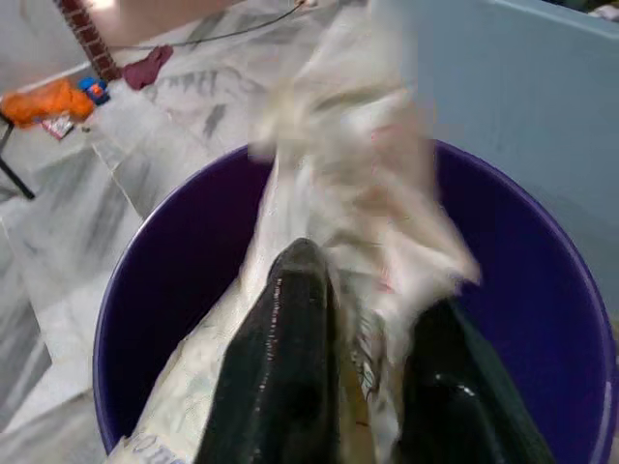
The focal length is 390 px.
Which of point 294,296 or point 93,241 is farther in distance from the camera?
point 93,241

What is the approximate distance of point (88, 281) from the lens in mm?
929

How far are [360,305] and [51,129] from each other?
150.5 cm

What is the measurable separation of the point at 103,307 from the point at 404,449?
21.6cm

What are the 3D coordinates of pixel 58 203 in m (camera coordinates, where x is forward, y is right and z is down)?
(1.089, -0.696, -0.061)

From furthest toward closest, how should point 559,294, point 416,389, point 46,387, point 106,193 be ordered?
point 106,193, point 46,387, point 559,294, point 416,389

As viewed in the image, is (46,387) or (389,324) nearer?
(389,324)

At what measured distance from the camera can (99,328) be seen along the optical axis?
224 mm

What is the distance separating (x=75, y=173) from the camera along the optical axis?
1153mm

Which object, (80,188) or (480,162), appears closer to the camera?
(480,162)

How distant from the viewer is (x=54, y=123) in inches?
50.79

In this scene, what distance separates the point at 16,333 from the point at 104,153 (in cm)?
56.2

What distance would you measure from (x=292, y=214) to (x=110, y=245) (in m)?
1.015

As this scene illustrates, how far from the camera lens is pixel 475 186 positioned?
26.9 centimetres

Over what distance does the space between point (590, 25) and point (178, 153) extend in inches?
41.87

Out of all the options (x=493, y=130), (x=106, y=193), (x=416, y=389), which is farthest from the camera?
(x=106, y=193)

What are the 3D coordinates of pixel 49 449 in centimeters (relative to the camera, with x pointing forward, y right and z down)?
(73.3, -48.2, 41.9)

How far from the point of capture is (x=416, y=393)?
6.0 centimetres

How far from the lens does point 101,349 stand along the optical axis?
0.716 feet

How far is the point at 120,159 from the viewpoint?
3.826ft

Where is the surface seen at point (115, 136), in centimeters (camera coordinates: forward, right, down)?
(123.3, -60.8, -27.9)

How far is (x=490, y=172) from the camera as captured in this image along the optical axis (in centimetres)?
25.8

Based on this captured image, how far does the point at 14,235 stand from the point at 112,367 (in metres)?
1.054
